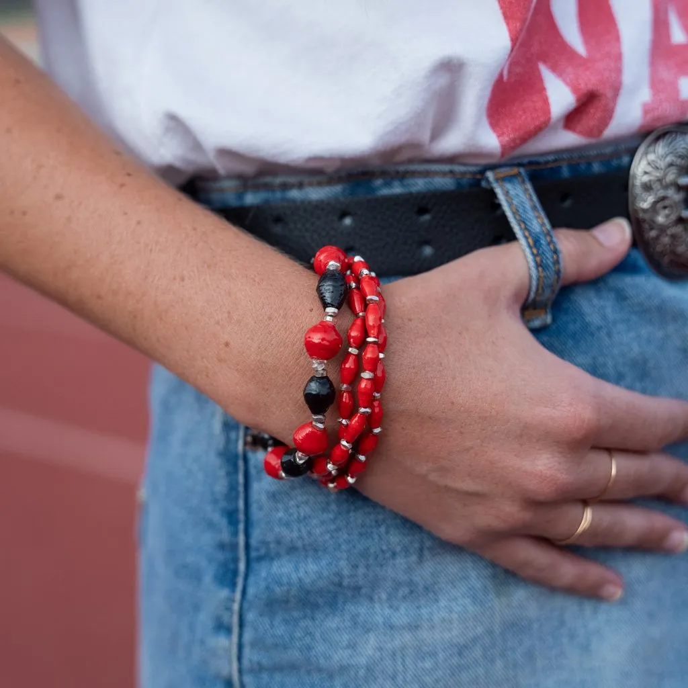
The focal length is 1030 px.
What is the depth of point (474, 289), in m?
0.294
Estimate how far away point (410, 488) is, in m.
0.294
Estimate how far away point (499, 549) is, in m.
0.304
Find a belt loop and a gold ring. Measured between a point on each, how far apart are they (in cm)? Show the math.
Belt loop: at (531, 240), depth ≈ 30.1 cm
Gold ring: at (610, 477), depth ≈ 30.5 cm
Gap across the image ≈ 7.4 cm
Depth gap = 30.5 - 30.1 = 0.4 cm
Straight-line distance = √(gap across the image² + depth gap²) = √(7.4² + 0.4²) = 7.4 cm
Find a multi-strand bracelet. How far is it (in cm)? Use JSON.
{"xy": [322, 387], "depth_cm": 27.4}
